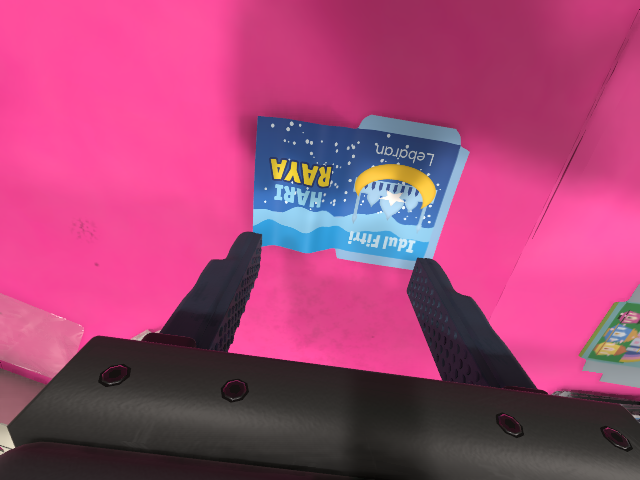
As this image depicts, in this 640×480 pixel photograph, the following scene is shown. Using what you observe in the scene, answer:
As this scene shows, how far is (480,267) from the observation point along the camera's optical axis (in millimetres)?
236

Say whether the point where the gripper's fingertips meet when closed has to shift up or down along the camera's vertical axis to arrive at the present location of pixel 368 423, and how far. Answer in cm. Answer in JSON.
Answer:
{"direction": "down", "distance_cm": 2.0}

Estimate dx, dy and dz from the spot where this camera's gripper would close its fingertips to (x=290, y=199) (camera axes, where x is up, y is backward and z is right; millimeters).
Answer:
(38, -53, -27)

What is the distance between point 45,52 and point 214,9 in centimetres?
10.3

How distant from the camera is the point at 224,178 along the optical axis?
0.694 feet

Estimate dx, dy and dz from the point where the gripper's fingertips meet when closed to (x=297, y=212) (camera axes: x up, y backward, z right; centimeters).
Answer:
(2.9, -5.5, -2.3)

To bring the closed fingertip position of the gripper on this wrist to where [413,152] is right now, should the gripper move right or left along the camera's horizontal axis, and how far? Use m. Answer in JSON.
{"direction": "right", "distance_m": 0.051}

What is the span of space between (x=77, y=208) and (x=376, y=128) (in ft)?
0.702

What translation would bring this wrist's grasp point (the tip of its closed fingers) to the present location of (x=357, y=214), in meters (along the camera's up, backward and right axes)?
(0.029, -0.067, 0.018)

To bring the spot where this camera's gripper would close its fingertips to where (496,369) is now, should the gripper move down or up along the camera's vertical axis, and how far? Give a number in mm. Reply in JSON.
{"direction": "down", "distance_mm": 25}

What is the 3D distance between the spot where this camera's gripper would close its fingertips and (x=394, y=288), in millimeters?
110

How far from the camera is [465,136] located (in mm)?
197

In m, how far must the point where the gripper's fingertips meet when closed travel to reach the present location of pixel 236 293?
0.060

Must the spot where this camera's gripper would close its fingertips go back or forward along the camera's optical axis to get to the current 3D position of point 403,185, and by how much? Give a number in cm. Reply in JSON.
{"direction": "forward", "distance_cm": 5.8}

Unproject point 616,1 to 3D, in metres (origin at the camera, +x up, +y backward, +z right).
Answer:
(0.126, -0.166, 0.157)

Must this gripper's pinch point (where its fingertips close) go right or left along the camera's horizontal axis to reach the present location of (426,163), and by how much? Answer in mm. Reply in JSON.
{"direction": "right", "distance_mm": 61}

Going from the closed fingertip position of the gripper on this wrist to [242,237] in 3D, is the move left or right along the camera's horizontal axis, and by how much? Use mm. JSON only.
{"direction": "left", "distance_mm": 42}

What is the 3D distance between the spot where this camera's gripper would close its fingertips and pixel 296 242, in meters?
0.069

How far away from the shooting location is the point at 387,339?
26.8 cm

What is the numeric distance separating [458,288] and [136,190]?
24.6cm
